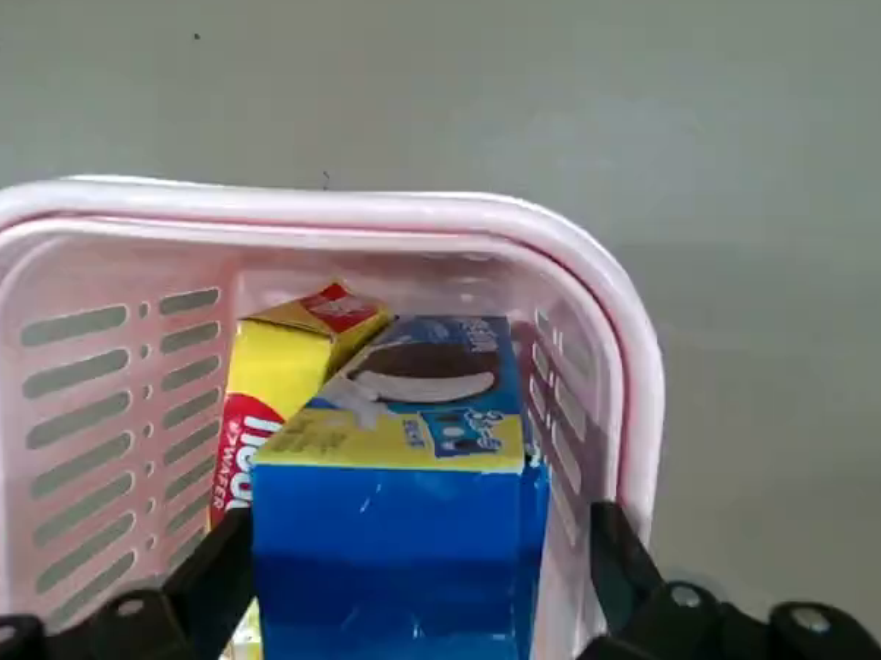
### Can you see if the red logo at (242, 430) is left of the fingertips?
yes

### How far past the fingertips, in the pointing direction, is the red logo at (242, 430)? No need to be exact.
5 centimeters

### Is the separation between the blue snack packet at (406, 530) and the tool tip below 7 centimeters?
yes

